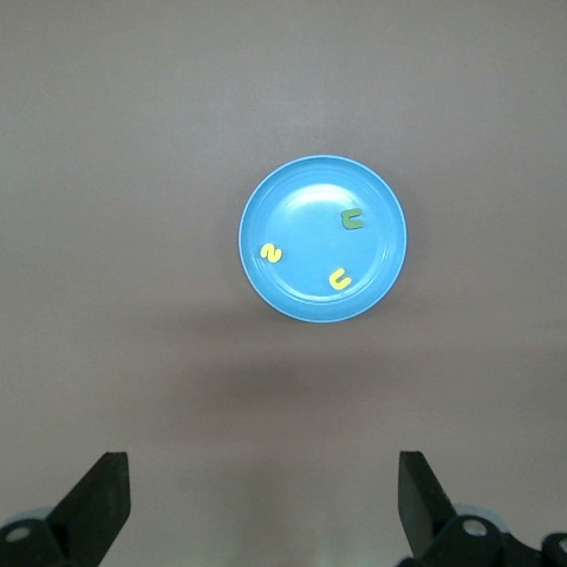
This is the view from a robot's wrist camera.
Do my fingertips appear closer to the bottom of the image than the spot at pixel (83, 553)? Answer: no
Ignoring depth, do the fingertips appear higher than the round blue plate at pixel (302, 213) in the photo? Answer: no
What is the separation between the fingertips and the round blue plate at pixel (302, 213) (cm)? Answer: 41.7
